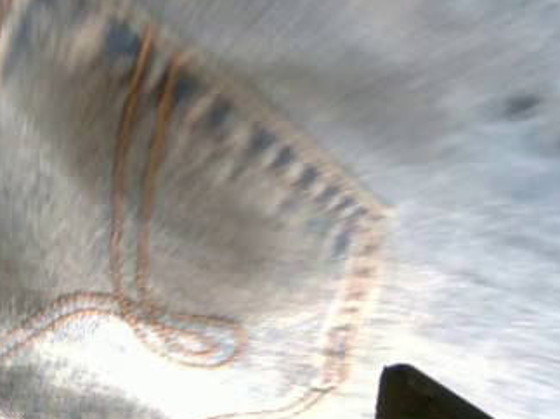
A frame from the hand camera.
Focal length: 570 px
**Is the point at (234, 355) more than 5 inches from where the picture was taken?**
yes

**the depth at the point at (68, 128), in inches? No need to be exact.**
I'd estimate 6 inches.

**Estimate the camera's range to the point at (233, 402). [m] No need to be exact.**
Estimated at 0.20 metres.

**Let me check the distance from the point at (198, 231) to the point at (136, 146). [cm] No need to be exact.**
It comes to 3 centimetres.

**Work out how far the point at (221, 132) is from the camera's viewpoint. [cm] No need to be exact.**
It's about 15 centimetres away.

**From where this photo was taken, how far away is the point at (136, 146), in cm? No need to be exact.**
Somewhere near 15 centimetres.

